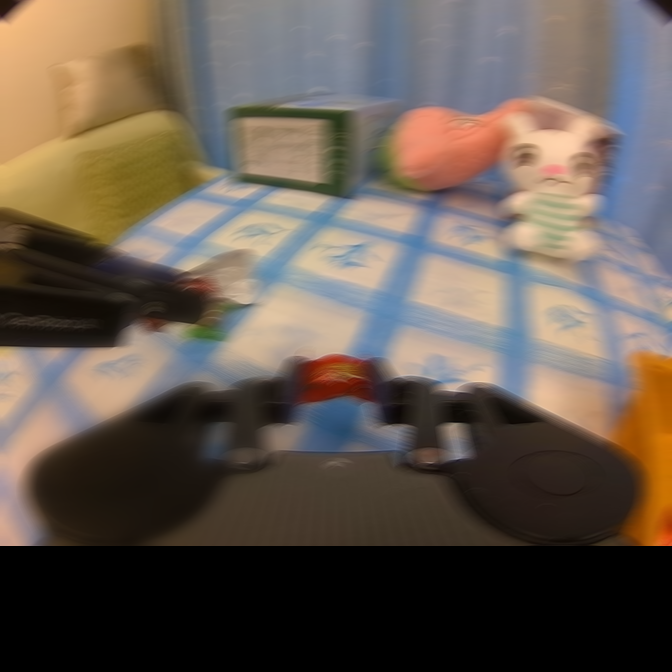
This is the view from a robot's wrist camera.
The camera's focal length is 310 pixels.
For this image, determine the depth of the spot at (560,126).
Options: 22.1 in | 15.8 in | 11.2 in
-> 11.2 in
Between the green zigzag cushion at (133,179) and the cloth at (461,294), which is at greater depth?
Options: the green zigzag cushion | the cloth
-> the green zigzag cushion
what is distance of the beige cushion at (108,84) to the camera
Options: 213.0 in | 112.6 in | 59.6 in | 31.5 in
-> 31.5 in
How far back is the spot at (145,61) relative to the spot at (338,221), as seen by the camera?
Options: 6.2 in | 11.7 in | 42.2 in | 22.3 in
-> 22.3 in
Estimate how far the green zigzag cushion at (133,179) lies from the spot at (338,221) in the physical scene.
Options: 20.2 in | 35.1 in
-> 35.1 in
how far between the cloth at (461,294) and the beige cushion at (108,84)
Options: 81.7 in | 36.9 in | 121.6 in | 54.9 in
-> 54.9 in
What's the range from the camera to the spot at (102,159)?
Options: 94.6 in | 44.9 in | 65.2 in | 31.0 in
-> 31.0 in
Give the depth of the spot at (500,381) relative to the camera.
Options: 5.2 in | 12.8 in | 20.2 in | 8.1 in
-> 8.1 in
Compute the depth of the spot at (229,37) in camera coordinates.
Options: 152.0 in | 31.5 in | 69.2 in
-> 31.5 in
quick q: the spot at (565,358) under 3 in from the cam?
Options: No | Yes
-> No
